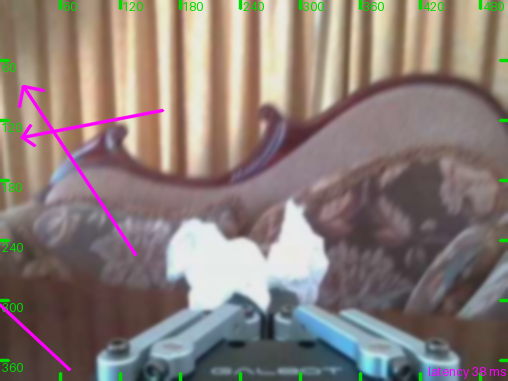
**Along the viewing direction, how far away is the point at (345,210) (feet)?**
The depth is 4.5 ft.

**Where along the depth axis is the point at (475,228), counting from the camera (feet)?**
Looks like 3.9 ft.

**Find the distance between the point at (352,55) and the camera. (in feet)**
Around 6.9 ft.

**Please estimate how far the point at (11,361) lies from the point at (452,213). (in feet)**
Approximately 3.9 ft.

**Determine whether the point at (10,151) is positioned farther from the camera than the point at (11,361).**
Yes

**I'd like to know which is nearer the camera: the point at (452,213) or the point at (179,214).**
It's the point at (452,213).

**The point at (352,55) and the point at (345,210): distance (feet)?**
approx 3.2 ft

